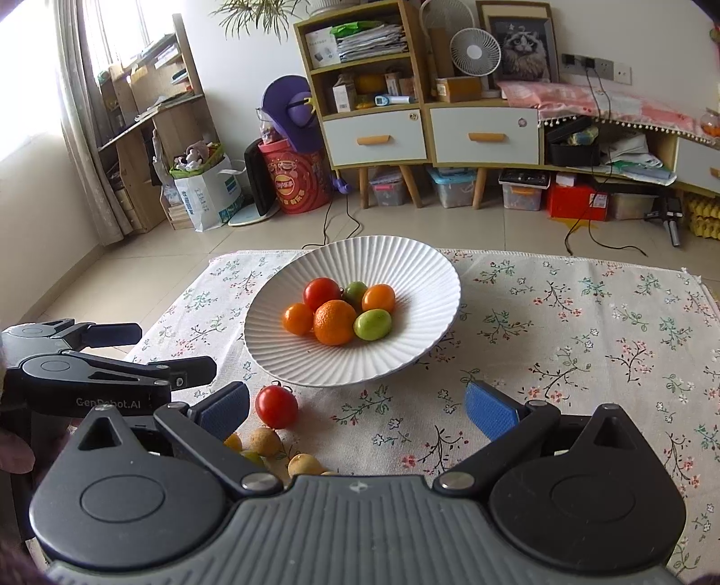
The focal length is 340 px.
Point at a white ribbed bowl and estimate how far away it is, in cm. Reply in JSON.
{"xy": [426, 283], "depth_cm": 31.6}
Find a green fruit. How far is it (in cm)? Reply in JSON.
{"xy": [373, 323], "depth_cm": 28.7}
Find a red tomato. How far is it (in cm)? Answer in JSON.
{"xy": [276, 405], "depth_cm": 24.7}
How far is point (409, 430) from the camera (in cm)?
23.6
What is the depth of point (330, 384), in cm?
23.3
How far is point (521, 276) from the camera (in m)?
0.335
